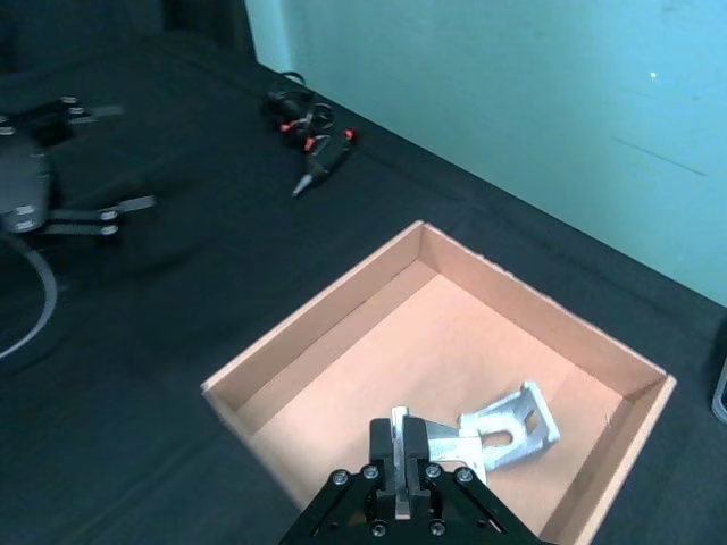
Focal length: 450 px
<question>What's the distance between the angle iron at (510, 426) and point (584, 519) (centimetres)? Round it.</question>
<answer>6 cm.</answer>
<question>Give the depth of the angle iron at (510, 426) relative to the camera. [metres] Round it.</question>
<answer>0.28 m.</answer>
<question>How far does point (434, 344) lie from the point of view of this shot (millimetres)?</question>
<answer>325 mm.</answer>
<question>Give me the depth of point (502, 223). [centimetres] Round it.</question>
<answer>41 cm.</answer>
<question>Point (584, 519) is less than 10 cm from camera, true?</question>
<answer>No.</answer>
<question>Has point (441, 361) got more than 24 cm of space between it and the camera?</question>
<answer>Yes.</answer>
